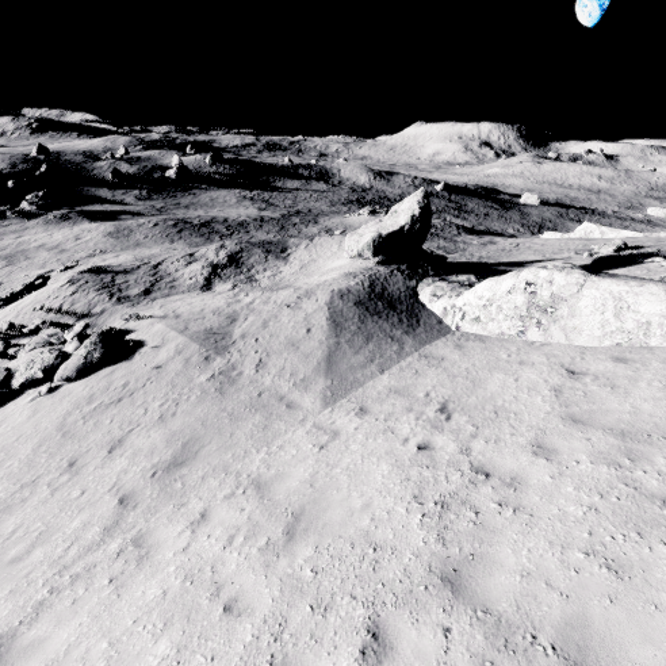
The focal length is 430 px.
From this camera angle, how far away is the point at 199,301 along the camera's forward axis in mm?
20322

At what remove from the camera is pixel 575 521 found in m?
5.16

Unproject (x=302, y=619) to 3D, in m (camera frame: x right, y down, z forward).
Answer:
(-0.36, 3.44, 5.00)

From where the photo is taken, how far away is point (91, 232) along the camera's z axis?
45.4m

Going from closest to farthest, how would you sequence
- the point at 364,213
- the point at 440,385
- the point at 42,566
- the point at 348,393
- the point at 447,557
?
the point at 447,557 → the point at 42,566 → the point at 440,385 → the point at 348,393 → the point at 364,213

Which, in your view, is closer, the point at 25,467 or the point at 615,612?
the point at 615,612

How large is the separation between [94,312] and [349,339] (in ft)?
42.5

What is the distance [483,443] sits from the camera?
7.51 m

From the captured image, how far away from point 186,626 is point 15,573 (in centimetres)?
413

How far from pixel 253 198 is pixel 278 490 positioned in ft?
260

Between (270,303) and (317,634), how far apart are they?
13815 millimetres

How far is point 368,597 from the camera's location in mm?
5011

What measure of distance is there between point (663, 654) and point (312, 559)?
4096 millimetres

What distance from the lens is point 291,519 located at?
6926 millimetres

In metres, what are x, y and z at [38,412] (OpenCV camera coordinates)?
(-8.46, 2.34, 13.20)

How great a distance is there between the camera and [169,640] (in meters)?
5.27

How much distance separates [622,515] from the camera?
5.03 meters

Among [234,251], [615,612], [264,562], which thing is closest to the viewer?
[615,612]

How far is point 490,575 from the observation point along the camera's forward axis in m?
4.78

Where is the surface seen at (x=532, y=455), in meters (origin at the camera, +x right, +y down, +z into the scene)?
(3.30, 2.02, 6.75)

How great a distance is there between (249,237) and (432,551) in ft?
141

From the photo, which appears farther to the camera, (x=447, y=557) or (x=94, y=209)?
(x=94, y=209)

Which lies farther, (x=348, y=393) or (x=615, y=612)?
(x=348, y=393)
